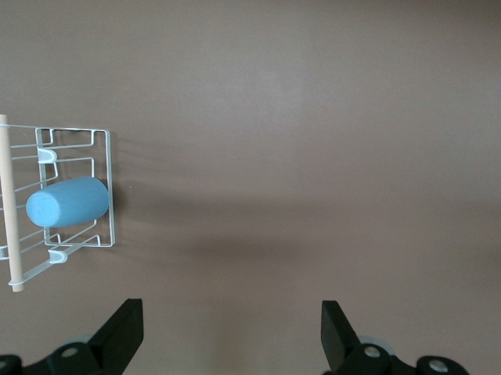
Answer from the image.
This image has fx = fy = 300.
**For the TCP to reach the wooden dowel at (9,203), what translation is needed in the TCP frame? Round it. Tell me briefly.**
13 inches left, 1 inch up and 10 inches forward.

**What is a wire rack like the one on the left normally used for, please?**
It is normally used for holding or storing items such as dishes.

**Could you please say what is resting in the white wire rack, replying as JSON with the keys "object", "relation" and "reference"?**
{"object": "blue cylindrical object", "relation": "in", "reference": "white wire rack"}

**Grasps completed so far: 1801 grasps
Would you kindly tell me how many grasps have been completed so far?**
1801 grasps

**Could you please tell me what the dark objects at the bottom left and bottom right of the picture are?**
Black gripper fingers

